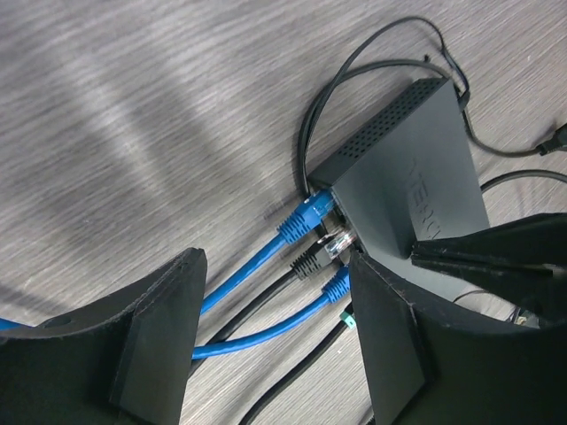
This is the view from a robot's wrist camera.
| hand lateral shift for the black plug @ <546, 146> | right: 0.249m |
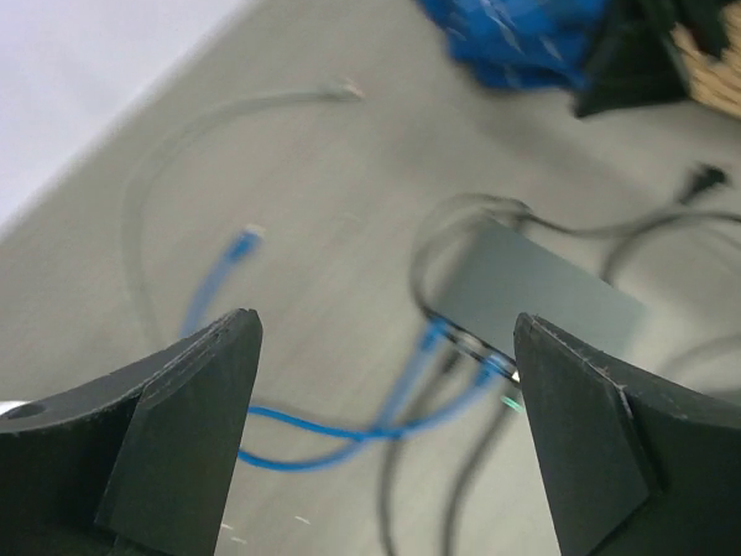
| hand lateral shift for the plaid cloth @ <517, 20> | right: 0.125m |
